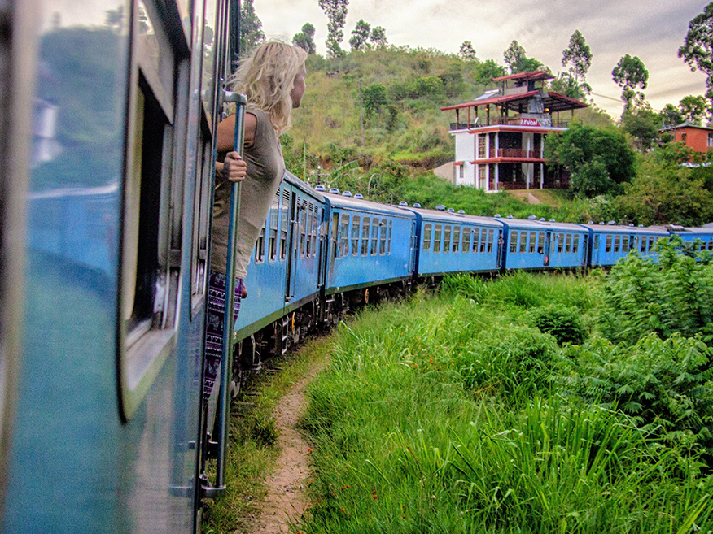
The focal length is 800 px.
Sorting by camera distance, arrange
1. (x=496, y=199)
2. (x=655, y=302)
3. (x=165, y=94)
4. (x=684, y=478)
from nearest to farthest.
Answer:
(x=165, y=94)
(x=684, y=478)
(x=655, y=302)
(x=496, y=199)

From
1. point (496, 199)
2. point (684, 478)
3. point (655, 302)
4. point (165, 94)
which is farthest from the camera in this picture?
point (496, 199)

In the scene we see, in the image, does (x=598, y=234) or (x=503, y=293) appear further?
(x=598, y=234)

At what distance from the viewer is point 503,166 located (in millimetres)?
54417

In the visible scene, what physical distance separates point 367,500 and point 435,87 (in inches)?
3078

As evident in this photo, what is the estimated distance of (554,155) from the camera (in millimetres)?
52754

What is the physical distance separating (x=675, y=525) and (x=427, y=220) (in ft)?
46.7

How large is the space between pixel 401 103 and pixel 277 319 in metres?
70.6

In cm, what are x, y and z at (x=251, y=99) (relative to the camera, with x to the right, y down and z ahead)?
(-38, -61, 293)

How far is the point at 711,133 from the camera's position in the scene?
70059 millimetres

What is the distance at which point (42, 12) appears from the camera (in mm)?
519

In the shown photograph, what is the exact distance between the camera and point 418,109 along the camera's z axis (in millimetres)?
76800

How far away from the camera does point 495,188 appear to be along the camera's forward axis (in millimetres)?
53949

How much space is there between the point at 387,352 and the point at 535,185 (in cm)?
4840

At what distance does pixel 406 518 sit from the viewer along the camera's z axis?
13.2ft

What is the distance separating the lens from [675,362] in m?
5.80

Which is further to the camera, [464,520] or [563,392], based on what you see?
[563,392]

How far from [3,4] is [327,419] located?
246 inches

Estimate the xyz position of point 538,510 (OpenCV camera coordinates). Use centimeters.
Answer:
(93, 125, 410)

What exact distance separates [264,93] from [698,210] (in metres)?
48.1

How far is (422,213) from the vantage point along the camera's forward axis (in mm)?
18184

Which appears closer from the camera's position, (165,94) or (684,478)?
(165,94)

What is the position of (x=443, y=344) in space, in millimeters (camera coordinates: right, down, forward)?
(974, 861, 8904)
